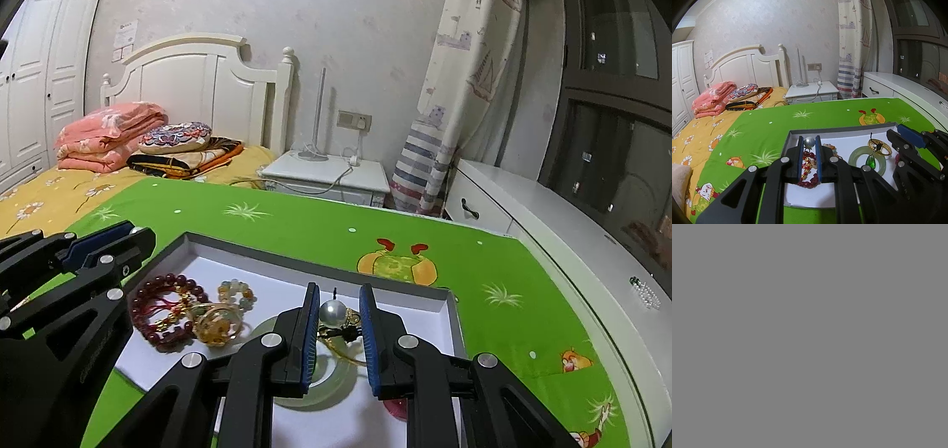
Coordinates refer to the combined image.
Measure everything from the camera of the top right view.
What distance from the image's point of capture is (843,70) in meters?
0.988

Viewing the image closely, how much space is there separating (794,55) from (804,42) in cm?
22.0

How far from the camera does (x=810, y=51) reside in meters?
1.144

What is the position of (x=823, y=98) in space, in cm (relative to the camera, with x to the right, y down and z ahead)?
(13.0, -14.3, 102.1)

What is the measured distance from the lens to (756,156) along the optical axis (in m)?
0.219

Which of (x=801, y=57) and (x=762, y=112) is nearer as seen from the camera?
(x=762, y=112)

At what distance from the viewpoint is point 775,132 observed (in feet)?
0.969

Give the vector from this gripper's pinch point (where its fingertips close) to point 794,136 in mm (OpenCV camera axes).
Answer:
(-37, 22, 124)

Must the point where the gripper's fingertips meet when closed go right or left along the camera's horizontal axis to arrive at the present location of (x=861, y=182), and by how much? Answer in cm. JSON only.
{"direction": "right", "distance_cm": 3.5}

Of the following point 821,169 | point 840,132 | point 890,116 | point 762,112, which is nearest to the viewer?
point 821,169

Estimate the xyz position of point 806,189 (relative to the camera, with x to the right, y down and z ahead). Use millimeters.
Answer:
(-4, 131, 149)

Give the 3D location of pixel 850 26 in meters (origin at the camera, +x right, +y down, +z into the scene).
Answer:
(0.413, -0.868, 0.737)

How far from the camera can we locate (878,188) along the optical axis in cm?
4.3

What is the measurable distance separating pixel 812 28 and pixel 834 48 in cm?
37.6

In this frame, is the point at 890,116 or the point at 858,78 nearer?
the point at 890,116

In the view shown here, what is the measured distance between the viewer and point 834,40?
1071mm

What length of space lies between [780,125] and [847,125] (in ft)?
0.666

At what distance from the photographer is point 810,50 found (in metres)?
1.138

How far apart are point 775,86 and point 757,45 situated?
617mm

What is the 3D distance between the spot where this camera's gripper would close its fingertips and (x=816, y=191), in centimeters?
9.9

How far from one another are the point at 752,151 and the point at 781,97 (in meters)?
0.861

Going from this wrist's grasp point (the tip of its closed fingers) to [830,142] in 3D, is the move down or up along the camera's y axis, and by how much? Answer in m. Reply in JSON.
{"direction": "down", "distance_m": 0.032}

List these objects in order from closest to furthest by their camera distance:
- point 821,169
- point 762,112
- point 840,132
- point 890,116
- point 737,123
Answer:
1. point 821,169
2. point 840,132
3. point 890,116
4. point 737,123
5. point 762,112

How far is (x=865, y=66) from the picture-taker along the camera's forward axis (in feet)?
2.496

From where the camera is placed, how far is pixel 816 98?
39.95 inches

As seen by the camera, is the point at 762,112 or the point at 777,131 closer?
the point at 777,131

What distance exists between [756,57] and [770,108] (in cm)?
108.0
